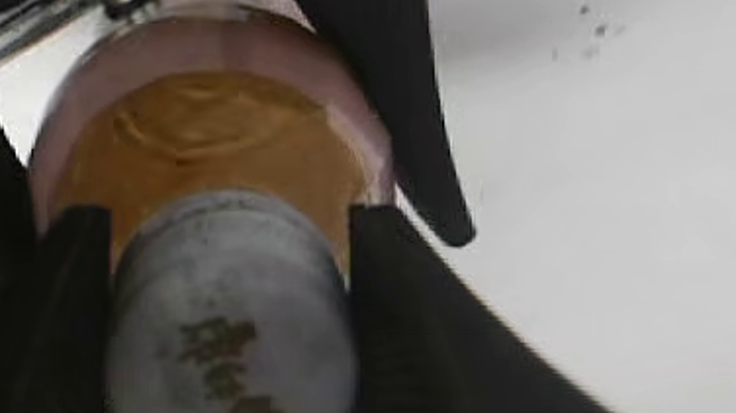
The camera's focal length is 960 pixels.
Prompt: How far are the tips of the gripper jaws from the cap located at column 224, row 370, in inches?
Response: 0.9 inches.

